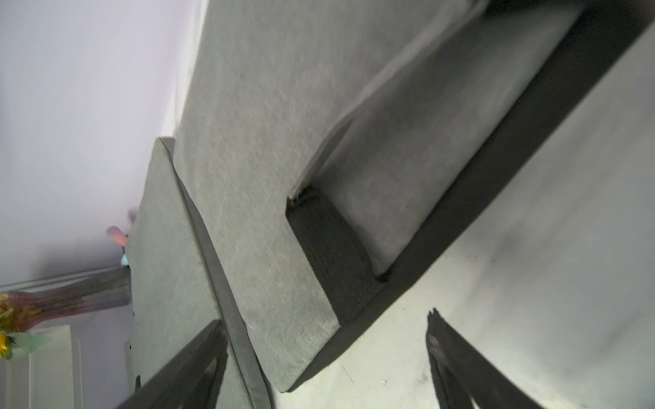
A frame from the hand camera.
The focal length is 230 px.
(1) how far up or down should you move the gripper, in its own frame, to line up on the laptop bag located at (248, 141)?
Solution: Up by 4.8 cm.
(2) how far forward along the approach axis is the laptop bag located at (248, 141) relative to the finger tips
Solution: 11.4 cm.
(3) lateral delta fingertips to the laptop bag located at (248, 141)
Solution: Left by 5.9 cm.
